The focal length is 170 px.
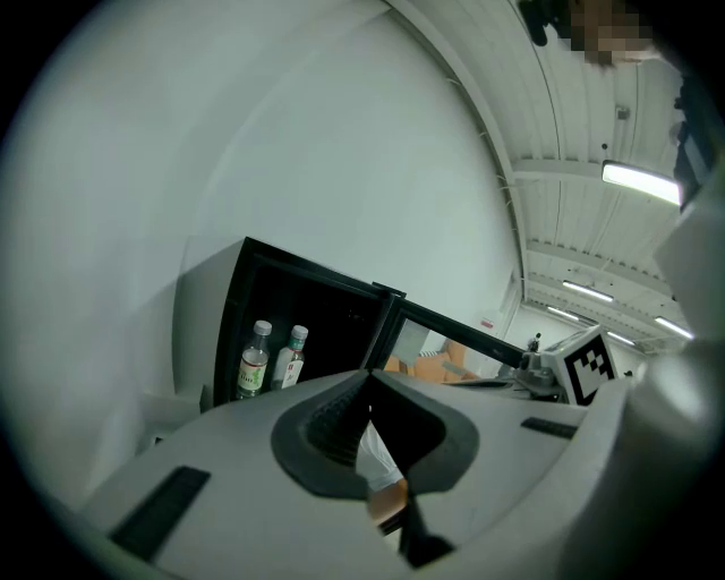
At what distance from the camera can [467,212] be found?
4.038 ft

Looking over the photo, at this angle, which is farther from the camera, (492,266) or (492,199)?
(492,266)

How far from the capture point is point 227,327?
9.66 inches

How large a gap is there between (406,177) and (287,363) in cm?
96.2

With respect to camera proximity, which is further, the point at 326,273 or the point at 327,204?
the point at 327,204

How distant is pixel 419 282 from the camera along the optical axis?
3.619 ft

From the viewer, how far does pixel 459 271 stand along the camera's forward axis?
1.398 meters

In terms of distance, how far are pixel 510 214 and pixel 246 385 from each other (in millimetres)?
3258

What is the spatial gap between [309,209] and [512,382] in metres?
0.714

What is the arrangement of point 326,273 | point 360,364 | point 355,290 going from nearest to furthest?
1. point 326,273
2. point 355,290
3. point 360,364

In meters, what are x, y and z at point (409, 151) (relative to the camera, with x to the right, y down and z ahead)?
(0.231, -0.730, 0.752)

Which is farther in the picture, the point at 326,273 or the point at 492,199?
the point at 492,199

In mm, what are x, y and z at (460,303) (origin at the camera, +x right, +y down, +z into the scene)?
(963, 152, 1611)

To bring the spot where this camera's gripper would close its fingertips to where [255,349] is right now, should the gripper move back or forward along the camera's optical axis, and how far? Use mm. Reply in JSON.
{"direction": "forward", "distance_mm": 239}

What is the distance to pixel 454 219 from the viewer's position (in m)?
1.149

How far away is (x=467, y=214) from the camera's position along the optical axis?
123.7 centimetres

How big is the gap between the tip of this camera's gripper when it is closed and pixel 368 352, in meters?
0.384

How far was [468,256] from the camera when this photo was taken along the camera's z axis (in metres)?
1.438

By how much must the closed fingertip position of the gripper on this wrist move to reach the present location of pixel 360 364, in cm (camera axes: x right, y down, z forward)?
(-2.3, 16.8, 36.1)

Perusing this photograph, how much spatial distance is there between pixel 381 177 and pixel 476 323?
2.276 m

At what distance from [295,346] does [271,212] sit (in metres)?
0.449

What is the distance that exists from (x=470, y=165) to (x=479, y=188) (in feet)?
0.857

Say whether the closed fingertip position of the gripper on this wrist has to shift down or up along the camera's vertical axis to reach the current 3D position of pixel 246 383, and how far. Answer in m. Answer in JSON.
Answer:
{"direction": "down", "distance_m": 0.176}

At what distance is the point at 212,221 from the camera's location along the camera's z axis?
412 millimetres

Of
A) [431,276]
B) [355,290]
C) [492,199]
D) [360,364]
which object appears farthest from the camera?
[492,199]

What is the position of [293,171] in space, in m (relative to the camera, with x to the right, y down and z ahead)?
(-0.254, -0.413, 0.510)

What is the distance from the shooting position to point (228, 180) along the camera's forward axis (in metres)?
0.398
